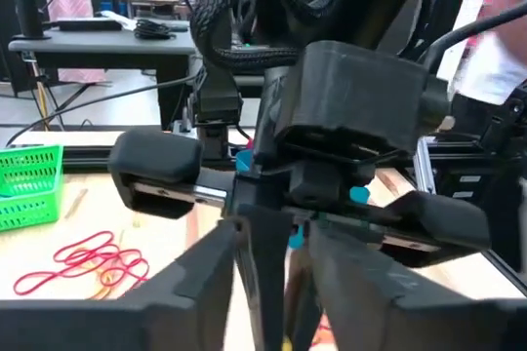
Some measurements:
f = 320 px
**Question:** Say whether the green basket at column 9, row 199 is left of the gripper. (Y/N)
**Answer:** Y

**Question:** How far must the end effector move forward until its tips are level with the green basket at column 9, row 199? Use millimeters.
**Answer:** Around 264 millimeters to go.

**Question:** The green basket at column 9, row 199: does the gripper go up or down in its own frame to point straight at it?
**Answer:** You'd move down.

